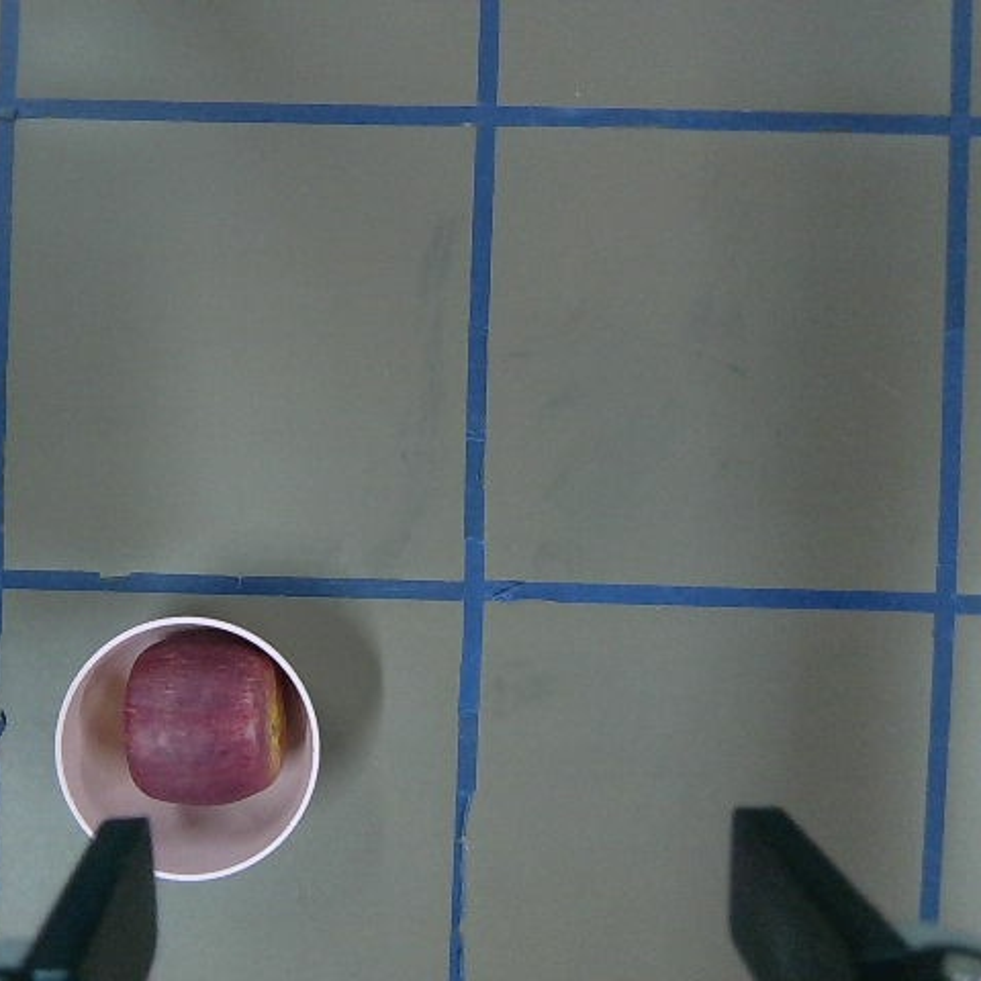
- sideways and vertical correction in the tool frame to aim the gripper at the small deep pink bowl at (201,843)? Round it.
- Left by 0.09 meters; down by 0.14 meters
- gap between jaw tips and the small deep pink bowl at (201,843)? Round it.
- 0.32 meters
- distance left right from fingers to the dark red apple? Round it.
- Left by 0.08 meters
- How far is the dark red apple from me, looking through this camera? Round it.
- 0.41 meters
